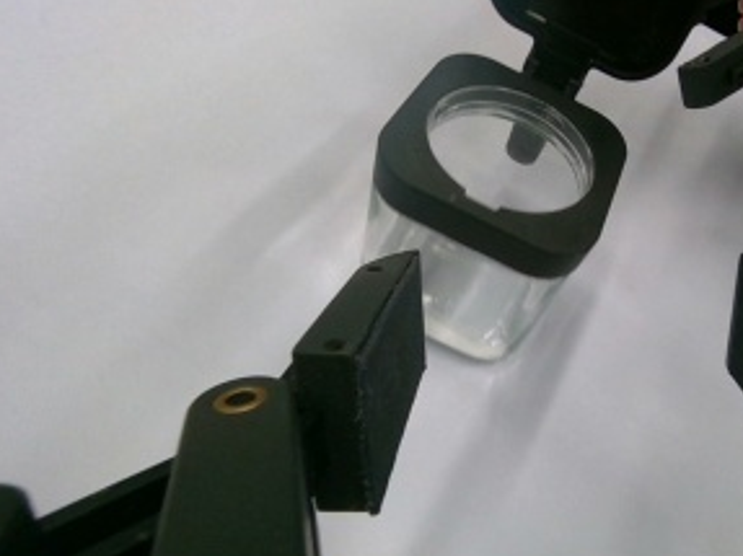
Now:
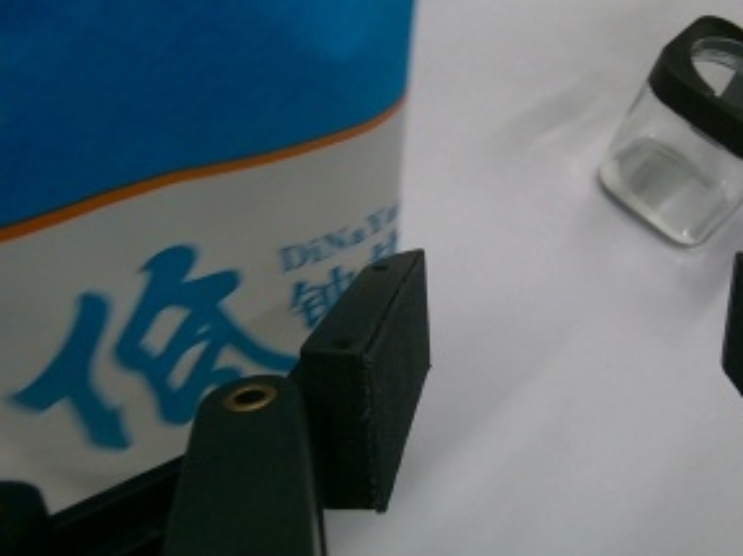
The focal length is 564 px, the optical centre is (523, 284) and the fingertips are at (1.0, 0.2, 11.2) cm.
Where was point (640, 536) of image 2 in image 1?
out of view
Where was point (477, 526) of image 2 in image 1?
out of view
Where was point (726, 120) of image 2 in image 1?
[488, 231]
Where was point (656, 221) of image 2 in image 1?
[447, 338]
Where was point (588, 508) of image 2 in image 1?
out of view
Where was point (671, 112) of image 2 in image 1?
[418, 223]
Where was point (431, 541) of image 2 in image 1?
out of view
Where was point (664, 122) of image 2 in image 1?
[412, 234]
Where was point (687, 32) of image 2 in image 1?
[420, 91]
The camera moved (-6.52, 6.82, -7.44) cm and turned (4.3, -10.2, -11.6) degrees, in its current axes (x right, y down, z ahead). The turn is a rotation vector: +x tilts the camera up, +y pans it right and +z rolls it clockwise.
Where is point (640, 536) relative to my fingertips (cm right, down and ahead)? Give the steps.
Same point in image 1: out of view, so can't triangulate
Depth ≈ 21.0 cm
Right of the camera = (x - centre x) * depth / focal length = (640 - 523) * 21.0 / 564 = 4.4 cm
Down from the camera = (y - centre y) * depth / focal length = (536 - 284) * 21.0 / 564 = 9.4 cm
From the fingertips = (right, down, depth) - fingertips = (4.4, 9.4, 21.0) - (1.0, 0.2, 11.2) = (3.4, 9.2, 9.8) cm
If I closed now, would that point be between the fingertips? no
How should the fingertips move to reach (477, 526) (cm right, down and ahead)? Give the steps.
Same point in image 1: out of view, so can't triangulate
Depth ≈ 19.6 cm
Right of the camera = (x - centre x) * depth / focal length = (477 - 523) * 19.6 / 564 = -1.6 cm
Down from the camera = (y - centre y) * depth / focal length = (526 - 284) * 19.6 / 564 = 8.4 cm
From the fingertips = (right, down, depth) - fingertips = (-1.6, 8.4, 19.6) - (1.0, 0.2, 11.2) = (-2.6, 8.2, 8.4) cm
If I closed now, would that point be between the fingertips? no
